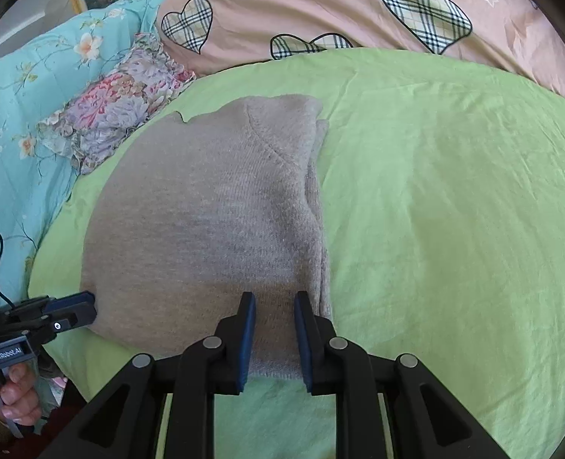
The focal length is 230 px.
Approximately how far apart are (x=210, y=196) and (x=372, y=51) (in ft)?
1.551

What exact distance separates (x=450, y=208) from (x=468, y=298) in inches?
3.24

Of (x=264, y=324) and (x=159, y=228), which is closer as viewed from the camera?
(x=264, y=324)

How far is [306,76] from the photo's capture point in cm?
37.3

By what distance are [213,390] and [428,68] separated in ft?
1.733

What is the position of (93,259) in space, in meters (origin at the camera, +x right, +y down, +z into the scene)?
(-0.165, 0.025, 0.156)

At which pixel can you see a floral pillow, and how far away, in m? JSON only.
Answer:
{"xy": [116, 103], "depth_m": 0.432}

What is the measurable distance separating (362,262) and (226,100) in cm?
40.4

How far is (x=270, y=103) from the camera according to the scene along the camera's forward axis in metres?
0.224

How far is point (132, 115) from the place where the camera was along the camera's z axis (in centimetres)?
48.4

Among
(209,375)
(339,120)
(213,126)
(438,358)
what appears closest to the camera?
(209,375)

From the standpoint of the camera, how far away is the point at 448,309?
11.0 centimetres

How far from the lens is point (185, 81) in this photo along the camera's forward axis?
1.860 ft

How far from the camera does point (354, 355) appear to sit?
6.9cm

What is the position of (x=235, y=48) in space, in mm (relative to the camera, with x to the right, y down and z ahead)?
(-114, -471, 464)

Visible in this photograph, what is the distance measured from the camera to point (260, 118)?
199 mm

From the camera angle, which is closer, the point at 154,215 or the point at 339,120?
the point at 154,215

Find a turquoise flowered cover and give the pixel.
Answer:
[13,114]

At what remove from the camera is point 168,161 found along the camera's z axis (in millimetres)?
182
